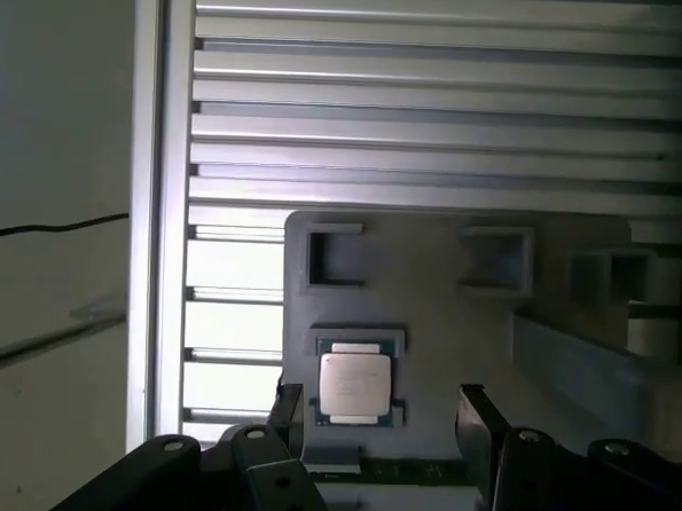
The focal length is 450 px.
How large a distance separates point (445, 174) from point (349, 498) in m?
0.22

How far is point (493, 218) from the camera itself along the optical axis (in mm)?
285

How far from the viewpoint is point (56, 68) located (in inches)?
44.78

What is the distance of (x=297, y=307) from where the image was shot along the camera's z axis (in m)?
0.28

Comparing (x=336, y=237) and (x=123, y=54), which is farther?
(x=123, y=54)

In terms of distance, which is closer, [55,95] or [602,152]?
[602,152]

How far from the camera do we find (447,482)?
26.5cm

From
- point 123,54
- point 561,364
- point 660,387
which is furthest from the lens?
point 123,54

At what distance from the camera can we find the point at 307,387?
0.927 feet

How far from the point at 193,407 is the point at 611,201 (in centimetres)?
30.1

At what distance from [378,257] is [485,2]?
0.17 metres

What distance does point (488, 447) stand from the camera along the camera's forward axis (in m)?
0.11

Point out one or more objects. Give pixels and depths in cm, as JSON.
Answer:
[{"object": "cpu", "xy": [355, 384], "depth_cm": 27.0}]

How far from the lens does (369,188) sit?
0.29 meters

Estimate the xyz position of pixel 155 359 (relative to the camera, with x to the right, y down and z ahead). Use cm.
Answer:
(-12.1, 6.8, 29.6)

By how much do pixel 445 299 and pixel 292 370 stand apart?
0.10 m

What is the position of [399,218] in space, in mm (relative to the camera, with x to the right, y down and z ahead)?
(36, -23, 283)

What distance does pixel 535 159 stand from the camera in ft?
0.94
